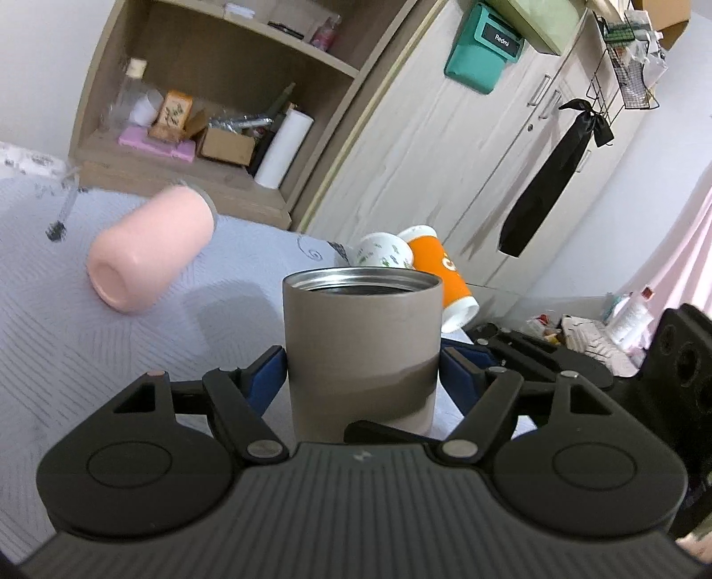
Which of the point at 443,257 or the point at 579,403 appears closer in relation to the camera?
the point at 579,403

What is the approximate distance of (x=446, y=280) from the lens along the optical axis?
412 millimetres

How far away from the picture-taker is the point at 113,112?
48.9 centimetres

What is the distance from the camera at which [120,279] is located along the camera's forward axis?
0.531ft

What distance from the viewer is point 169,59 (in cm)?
56.0

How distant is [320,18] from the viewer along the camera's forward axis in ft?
2.115

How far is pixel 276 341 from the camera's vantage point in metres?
0.251

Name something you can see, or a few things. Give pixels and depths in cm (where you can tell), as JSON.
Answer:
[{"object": "light patterned bedspread", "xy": [53, 338]}, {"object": "orange cup", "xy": [438, 271]}, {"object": "taupe metal-lined tumbler", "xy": [362, 342], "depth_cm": 11.2}, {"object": "white patterned cup", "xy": [385, 251], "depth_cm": 36.7}, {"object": "pink cup", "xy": [151, 254], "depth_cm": 17.7}]

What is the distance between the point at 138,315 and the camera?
0.623 feet

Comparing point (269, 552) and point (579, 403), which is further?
point (579, 403)

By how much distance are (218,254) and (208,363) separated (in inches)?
4.94

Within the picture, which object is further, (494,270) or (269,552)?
(494,270)

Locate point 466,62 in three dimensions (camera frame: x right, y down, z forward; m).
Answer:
(0.200, -0.402, 0.509)

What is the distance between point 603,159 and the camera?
964mm

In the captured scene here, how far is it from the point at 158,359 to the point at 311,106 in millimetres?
653

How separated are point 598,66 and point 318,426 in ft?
3.712

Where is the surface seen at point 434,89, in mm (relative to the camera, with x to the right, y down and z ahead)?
(143, -357, 556)

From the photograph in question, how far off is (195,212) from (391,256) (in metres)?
0.212
